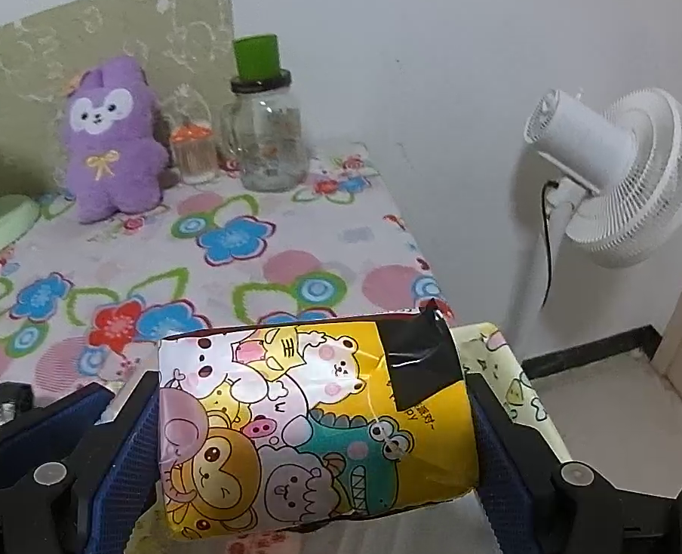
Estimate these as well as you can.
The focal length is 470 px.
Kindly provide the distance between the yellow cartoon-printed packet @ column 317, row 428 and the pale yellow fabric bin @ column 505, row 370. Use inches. Close to 5.1 inches.
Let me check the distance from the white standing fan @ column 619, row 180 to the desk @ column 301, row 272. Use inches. It comes to 18.7 inches.
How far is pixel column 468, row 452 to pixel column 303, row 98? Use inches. 24.6 inches
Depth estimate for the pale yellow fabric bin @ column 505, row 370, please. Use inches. 7.9 inches, roughly.
